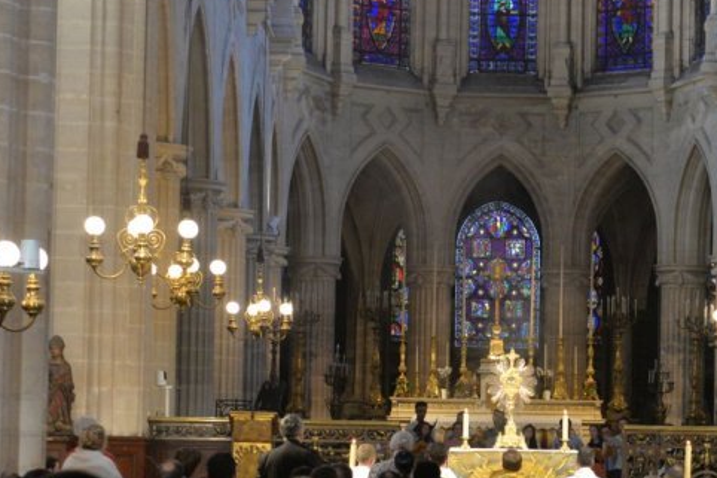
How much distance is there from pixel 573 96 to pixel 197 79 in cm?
1711

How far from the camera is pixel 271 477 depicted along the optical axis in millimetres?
13356

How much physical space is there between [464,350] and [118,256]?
24.8m

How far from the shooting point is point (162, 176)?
30.0m

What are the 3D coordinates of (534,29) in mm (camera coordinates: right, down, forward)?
(4000, -4754, 50520)

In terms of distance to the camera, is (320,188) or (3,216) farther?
(320,188)

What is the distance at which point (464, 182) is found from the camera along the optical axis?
49277mm

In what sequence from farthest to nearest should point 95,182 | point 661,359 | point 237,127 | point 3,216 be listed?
point 661,359 > point 237,127 > point 95,182 > point 3,216

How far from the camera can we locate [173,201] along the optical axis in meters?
30.2

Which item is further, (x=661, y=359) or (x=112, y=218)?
(x=661, y=359)

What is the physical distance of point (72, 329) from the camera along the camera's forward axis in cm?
2554

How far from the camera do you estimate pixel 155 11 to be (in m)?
27.8

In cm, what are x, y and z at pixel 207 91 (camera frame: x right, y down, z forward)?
(-229, -223, 3420)

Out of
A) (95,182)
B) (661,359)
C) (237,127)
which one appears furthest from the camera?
(661,359)

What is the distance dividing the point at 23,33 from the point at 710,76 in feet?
88.4

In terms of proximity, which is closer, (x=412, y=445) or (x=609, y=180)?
(x=412, y=445)

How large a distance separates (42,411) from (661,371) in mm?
29118

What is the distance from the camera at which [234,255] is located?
126 ft

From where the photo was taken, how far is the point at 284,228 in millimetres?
44640

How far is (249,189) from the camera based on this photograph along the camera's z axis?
3925cm

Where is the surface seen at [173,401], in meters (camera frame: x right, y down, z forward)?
(-2.77, 2.43, 33.45)

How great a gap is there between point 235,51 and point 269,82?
5126 millimetres

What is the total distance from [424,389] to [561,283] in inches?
188
